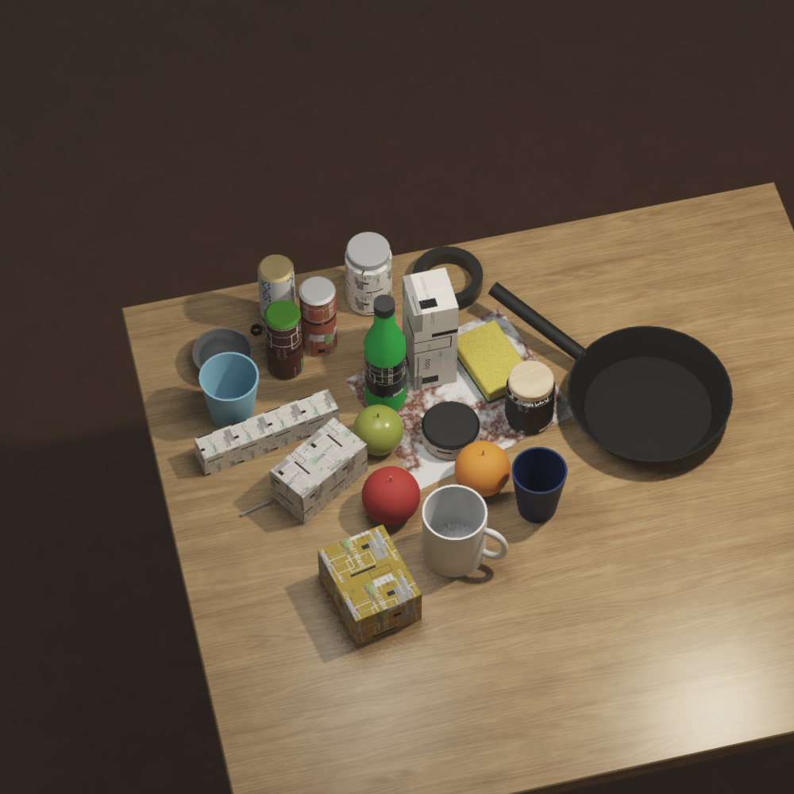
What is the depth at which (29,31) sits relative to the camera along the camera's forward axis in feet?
18.34

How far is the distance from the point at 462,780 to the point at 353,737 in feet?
0.53

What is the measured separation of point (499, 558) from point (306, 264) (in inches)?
59.49

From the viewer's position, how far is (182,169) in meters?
5.38

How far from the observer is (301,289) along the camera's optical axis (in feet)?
13.10

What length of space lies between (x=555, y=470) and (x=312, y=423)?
1.189 feet

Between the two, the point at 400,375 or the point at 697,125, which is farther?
the point at 697,125

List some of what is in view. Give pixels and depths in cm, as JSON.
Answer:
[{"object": "bottle", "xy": [385, 357], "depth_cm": 391.5}, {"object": "cup", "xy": [229, 387], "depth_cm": 402.8}]

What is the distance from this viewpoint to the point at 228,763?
3.71 metres

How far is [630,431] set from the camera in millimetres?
4006

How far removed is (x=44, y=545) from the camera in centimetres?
489.7

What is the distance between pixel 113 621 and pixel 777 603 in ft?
4.62

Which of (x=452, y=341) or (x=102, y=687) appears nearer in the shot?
(x=452, y=341)

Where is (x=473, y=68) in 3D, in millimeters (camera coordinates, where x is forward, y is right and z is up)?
(5529, 154, 659)

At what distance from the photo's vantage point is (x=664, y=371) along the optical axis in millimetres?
4066

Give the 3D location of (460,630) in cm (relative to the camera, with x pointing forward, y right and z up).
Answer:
(382.3, 8.9, -32.5)

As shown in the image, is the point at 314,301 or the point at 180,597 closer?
the point at 314,301

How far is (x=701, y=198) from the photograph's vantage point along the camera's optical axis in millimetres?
4257
